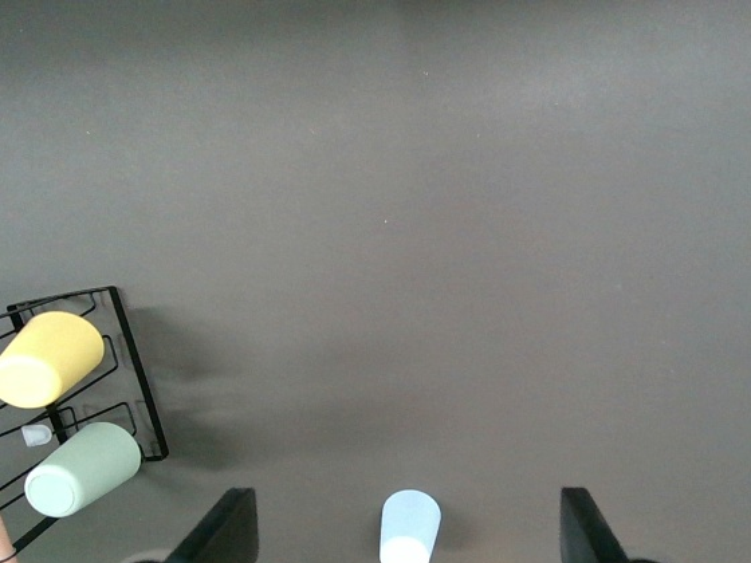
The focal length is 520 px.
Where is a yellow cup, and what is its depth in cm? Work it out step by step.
Pixel: (58, 347)
Endpoints: (18, 334), (70, 386)
Span in pixels = sqrt((70 - 18)^2 + (386 - 334)^2) = 74 px
Actual span ≈ 7.1 cm
Depth = focal length * actual span / span in pixels = 520 * 7.1 / 74 = 49.9 cm
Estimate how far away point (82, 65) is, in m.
0.54
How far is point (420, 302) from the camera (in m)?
0.60
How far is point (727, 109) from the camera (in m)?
0.53
